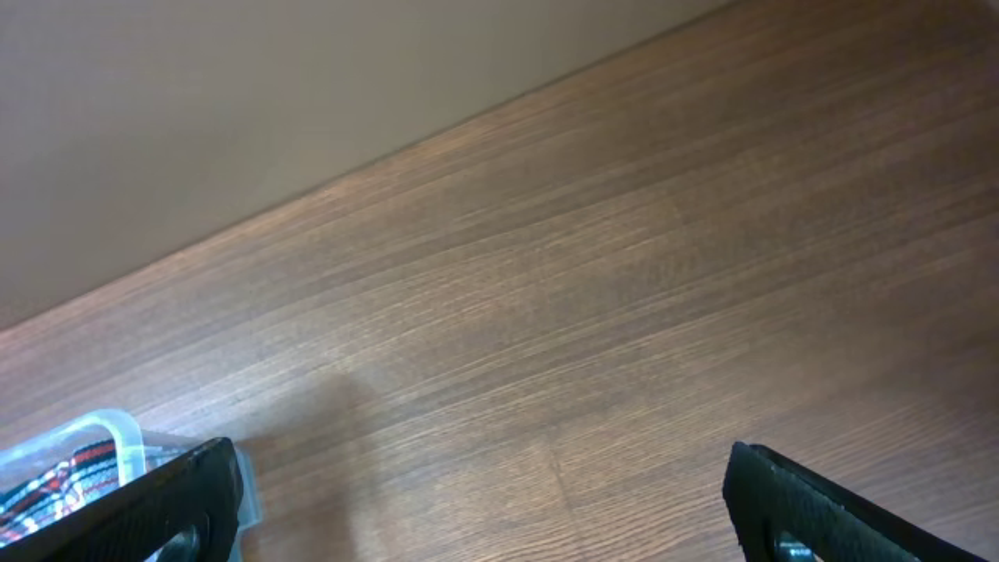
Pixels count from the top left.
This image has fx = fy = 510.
Q1. Give the up/down error between the gripper's forward axis and the plaid cloth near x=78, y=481, measured in the wrist camera view.
a. 6 inches up
b. 6 inches down
A1. b

Q2. Does aligning the hand with the plaid cloth involve moving right?
a. Yes
b. No
A2. b

Q3. Robot self-check: advance 4 inches in gripper direction; still short of the plaid cloth?
a. No
b. Yes
A3. b

